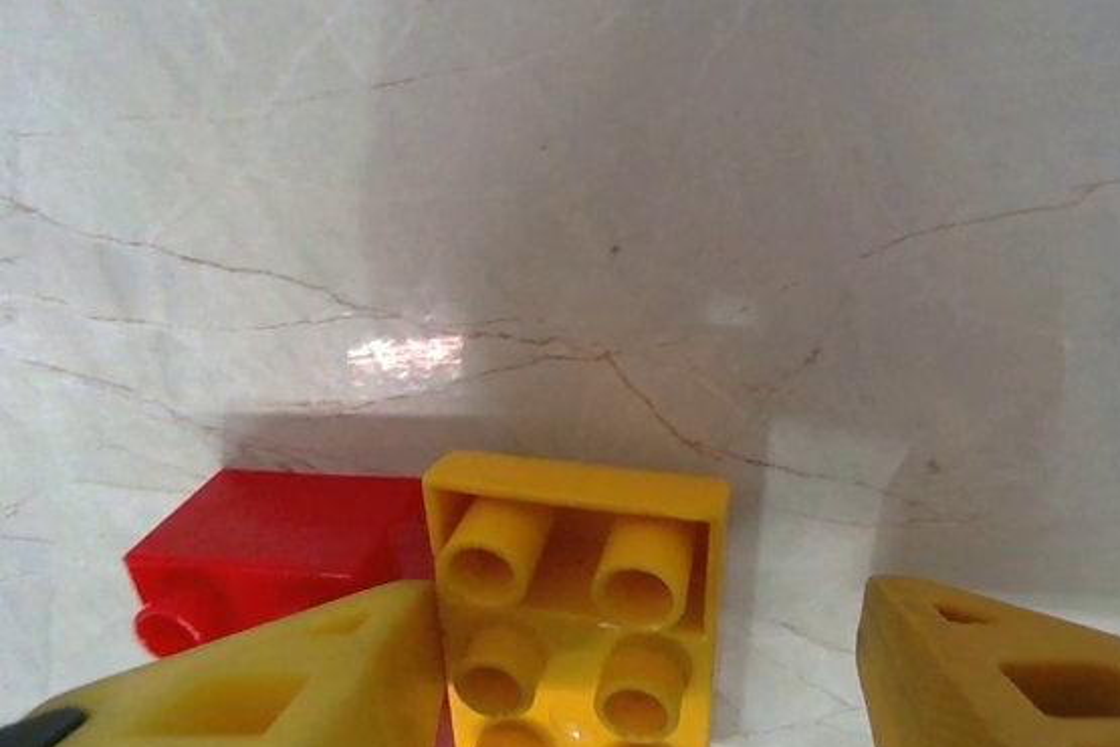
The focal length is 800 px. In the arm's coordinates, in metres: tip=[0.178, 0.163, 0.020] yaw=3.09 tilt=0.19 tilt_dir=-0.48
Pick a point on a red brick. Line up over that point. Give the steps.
Red brick: at (273, 548)
Where the gripper would land: (649, 622)
Error right in the image: about -0.045 m
Error up in the image: about 0.008 m
Image right, in the arm's axes = (cos(yaw), sin(yaw)) = (cos(3.09), sin(3.09)) = (-0.999, 0.052)
Image up, in the arm's axes = (-sin(yaw), cos(yaw)) = (-0.052, -0.999)
Move = error right * image right + error up * image up = -0.045 * (-0.999, 0.052) + 0.008 * (-0.052, -0.999) = (0.045, -0.010) m
New position = tip + move = (0.178, 0.163) + (0.045, -0.010) = (0.223, 0.153) m
Distance to move = sqrt(0.045^2 + (-0.010)^2) = 0.046 m
Lined up already (within 0.02 m)? 0.046 >= 0.02, so no
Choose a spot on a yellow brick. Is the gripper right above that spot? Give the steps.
Yellow brick: at (576, 624)
Where the gripper would land: (649, 622)
Error right in the image: about -0.006 m
Error up in the image: about 0.007 m
Image right, in the arm's axes = (cos(yaw), sin(yaw)) = (cos(3.09), sin(3.09)) = (-0.999, 0.052)
Image up, in the arm's axes = (-sin(yaw), cos(yaw)) = (-0.052, -0.999)
Move = error right * image right + error up * image up = -0.006 * (-0.999, 0.052) + 0.007 * (-0.052, -0.999) = (0.006, -0.007) m
New position = tip + move = (0.178, 0.163) + (0.006, -0.007) = (0.184, 0.156) m
Distance to move = sqrt(0.006^2 + (-0.007)^2) = 0.009 m
Lined up (within 0.02 m)? 0.009 < 0.02, so yes
